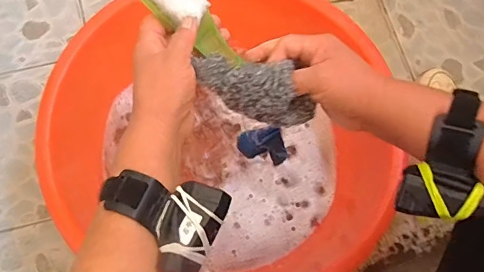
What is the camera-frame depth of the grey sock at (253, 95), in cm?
39.4
